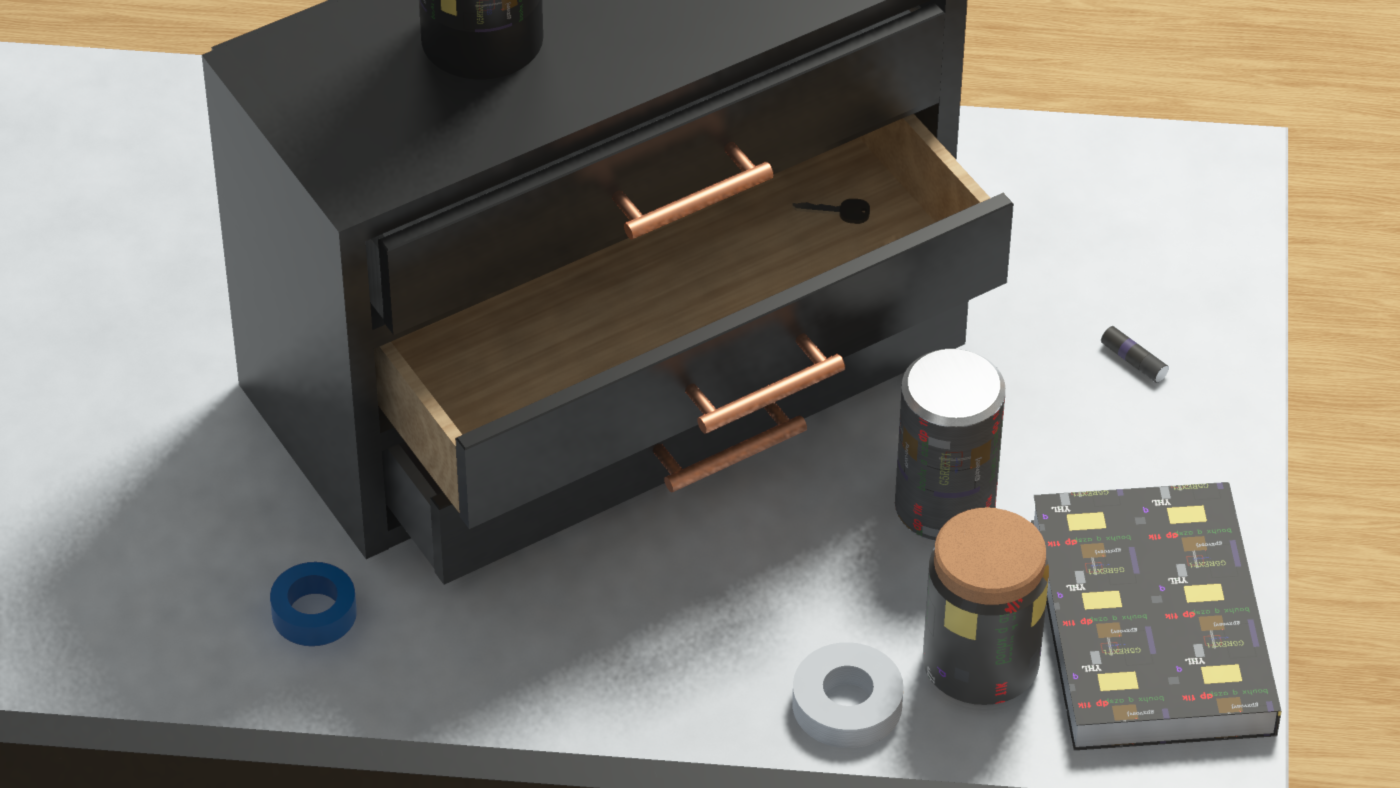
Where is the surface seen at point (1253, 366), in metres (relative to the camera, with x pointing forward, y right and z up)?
(2.891, 0.373, 0.019)

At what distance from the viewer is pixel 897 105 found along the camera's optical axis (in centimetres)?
274.3

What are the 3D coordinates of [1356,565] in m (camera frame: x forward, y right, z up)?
(3.875, 0.593, -0.155)

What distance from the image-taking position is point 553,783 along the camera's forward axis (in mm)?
2132

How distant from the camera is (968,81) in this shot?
429.2cm

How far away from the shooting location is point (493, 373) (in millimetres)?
2727

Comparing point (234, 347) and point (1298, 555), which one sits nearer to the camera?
point (234, 347)

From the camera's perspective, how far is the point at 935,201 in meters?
2.81

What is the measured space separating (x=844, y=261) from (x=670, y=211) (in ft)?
0.65

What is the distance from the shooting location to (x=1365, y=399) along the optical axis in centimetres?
401.0

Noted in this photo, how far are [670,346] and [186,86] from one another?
581mm

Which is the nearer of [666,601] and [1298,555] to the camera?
[666,601]

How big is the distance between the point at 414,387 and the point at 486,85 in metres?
0.19

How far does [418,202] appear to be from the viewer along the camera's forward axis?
2570 mm

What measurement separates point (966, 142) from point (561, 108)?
19.50 inches

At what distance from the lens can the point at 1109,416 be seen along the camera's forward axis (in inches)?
112.60

